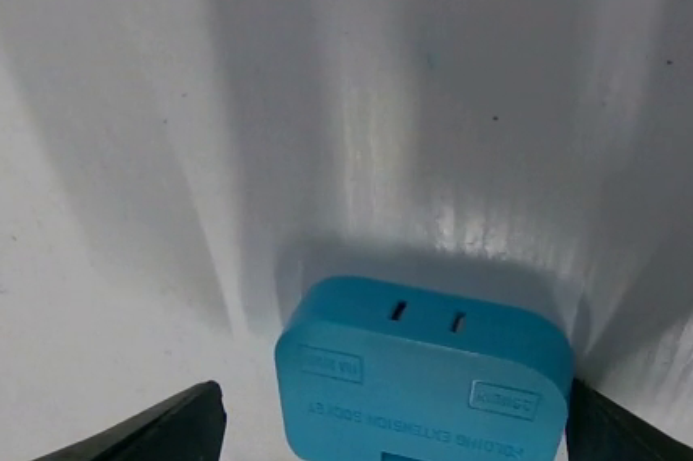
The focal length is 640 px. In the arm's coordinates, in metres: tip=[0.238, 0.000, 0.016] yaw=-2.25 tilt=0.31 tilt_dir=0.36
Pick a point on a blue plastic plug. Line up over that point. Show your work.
Blue plastic plug: at (421, 390)
Where the gripper would land: (391, 400)
Offset right in the image ≈ 0.008 m
Offset up in the image ≈ 0.012 m
Image right, in the arm's axes = (cos(yaw), sin(yaw)) = (cos(-2.25), sin(-2.25)) = (-0.628, -0.778)
Image up, in the arm's axes = (-sin(yaw), cos(yaw)) = (0.778, -0.628)
Move = offset right × image right + offset up × image up = 0.008 × (-0.628, -0.778) + 0.012 × (0.778, -0.628) = (0.004, -0.014) m
Goal = tip + move = (0.238, 0.000) + (0.004, -0.014) = (0.242, -0.014) m
Distance to move = √(0.004² + (-0.014)²) = 0.015 m
Lined up already (within 0.02 m)? 0.015 < 0.02, so yes
